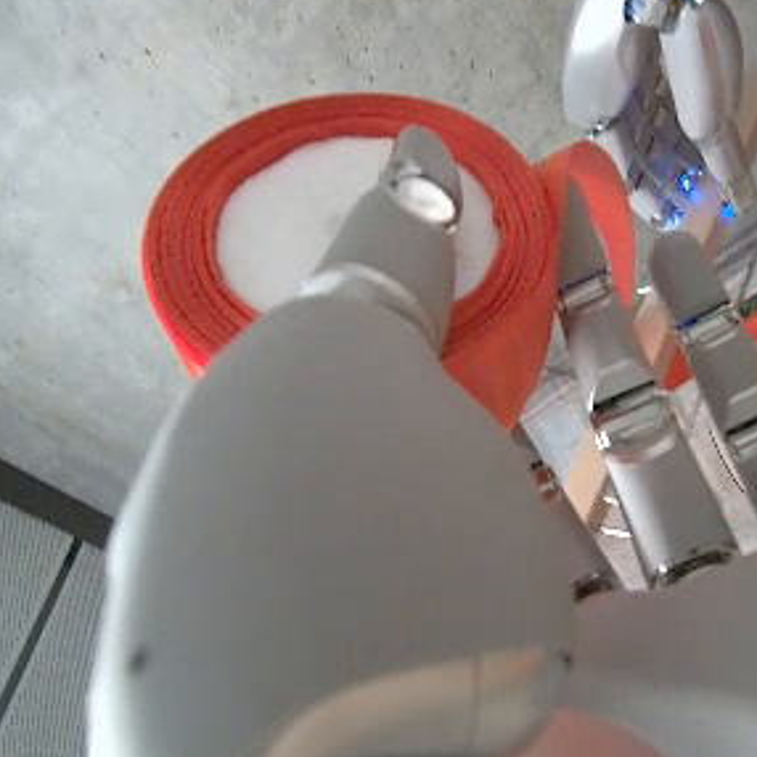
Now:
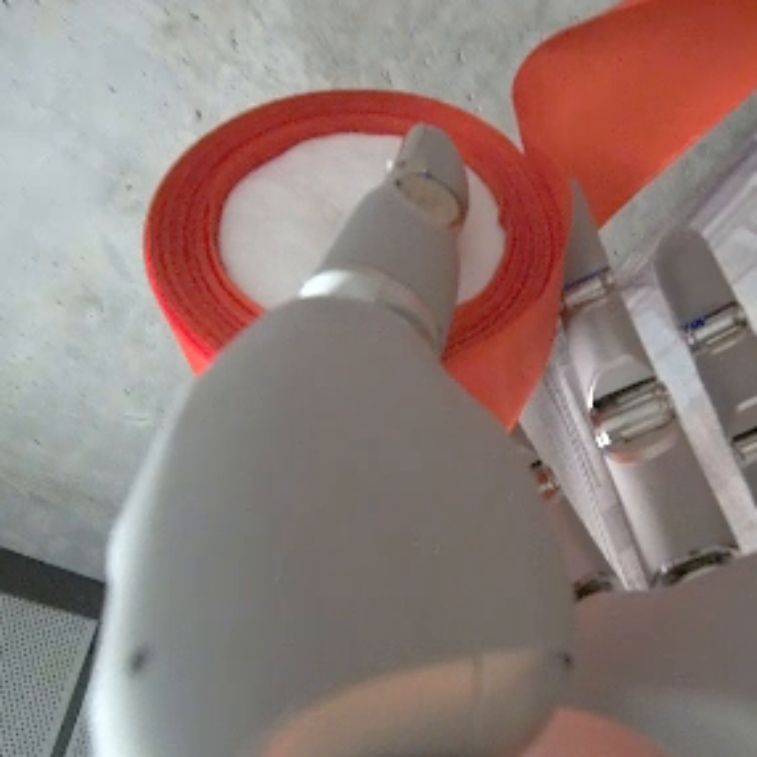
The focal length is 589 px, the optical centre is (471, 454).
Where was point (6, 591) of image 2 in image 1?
[0, 497]
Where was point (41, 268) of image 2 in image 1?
[85, 252]
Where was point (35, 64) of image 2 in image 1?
[117, 104]
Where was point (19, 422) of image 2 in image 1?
[39, 363]
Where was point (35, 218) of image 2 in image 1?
[90, 214]
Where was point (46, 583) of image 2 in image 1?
[35, 496]
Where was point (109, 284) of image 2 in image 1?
[141, 275]
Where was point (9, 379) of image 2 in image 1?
[38, 329]
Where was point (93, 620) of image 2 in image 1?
[70, 536]
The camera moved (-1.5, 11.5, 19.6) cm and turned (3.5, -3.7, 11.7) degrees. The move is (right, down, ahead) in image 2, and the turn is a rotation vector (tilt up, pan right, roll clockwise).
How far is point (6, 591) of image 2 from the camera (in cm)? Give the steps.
Same point in image 1: (0, 497)
Lens distortion: small, but non-square pixels can throw off triangulation
Depth ≈ 101.6 cm
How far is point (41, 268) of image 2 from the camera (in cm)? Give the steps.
Same point in image 1: (85, 252)
Lens distortion: small, but non-square pixels can throw off triangulation
Depth ≈ 78.8 cm
